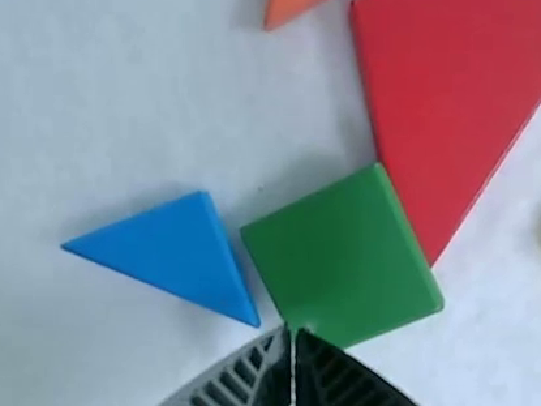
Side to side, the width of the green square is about 0.03 meters.
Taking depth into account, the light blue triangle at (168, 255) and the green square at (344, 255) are 0.04 meters apart.
